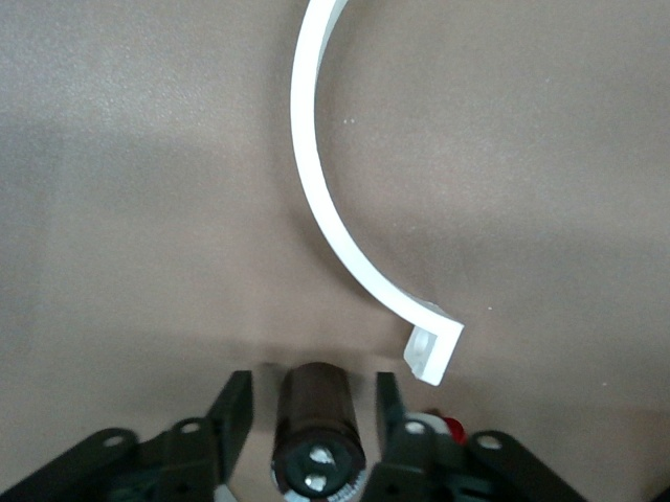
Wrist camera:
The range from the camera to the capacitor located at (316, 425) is 125 millimeters.
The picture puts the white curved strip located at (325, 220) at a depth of 129 millimeters.
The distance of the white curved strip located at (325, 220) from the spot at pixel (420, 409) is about 96 millimeters.
